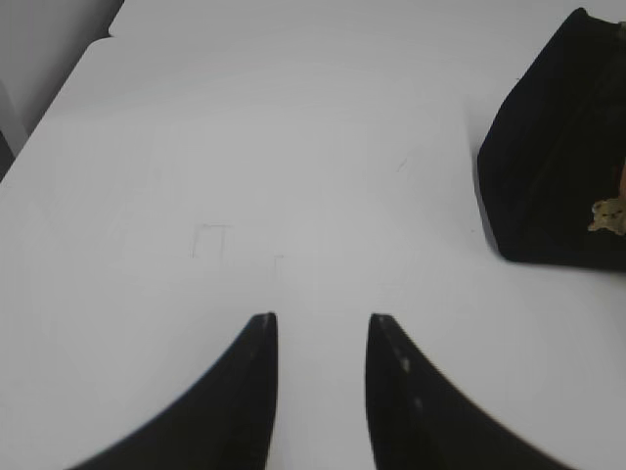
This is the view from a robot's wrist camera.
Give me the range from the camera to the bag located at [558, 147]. About 0.297 meters
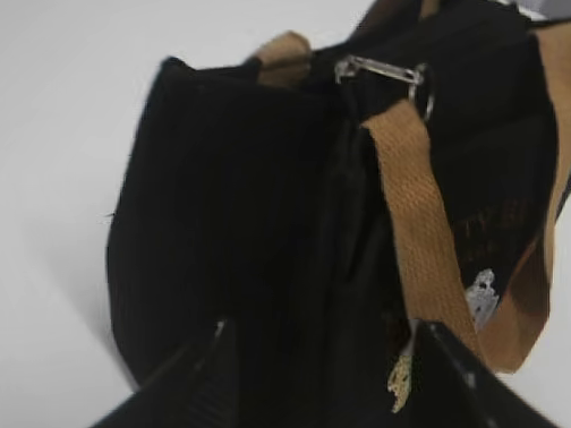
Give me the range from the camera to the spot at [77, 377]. About 0.227 meters
